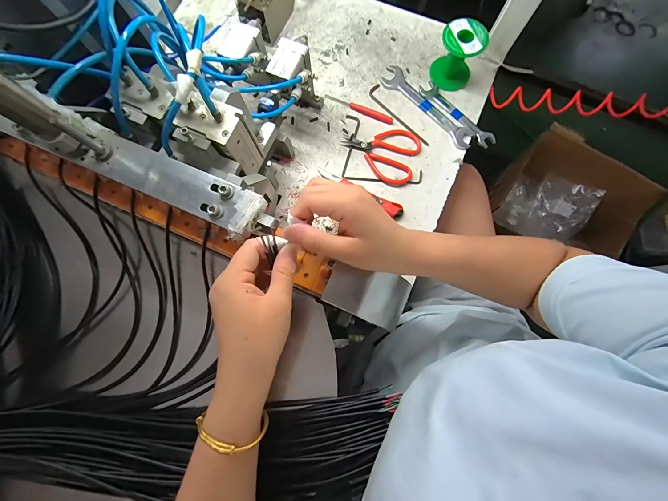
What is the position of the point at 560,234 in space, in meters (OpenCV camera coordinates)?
(0.782, -0.055, 0.997)

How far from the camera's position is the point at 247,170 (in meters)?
0.347

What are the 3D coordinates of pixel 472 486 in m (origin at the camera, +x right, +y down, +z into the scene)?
(0.086, 0.146, 0.179)

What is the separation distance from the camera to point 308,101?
492 millimetres

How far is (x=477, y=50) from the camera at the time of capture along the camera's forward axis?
0.438 metres

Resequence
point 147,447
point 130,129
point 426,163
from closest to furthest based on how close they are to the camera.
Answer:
point 147,447 < point 130,129 < point 426,163

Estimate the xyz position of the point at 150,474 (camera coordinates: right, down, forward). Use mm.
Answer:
(-177, 216, 278)

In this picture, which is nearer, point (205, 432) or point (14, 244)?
point (205, 432)

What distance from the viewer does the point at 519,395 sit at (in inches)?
7.75

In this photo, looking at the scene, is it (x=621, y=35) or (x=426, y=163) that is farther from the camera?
(x=621, y=35)

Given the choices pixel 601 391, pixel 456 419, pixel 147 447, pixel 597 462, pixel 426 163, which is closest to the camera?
pixel 597 462

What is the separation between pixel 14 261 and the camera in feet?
1.079

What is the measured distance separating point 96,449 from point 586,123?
6.094 feet

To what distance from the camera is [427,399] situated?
248mm

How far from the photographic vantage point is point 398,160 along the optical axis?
48.1cm

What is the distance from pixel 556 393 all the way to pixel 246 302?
21.9cm

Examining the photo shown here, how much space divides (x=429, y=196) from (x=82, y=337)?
0.503 metres

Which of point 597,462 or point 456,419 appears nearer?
point 597,462

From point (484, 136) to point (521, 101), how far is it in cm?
68.5

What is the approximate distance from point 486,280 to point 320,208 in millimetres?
194

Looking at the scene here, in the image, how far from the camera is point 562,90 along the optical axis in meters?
1.104

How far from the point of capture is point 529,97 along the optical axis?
3.541 feet

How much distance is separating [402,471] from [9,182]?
539mm
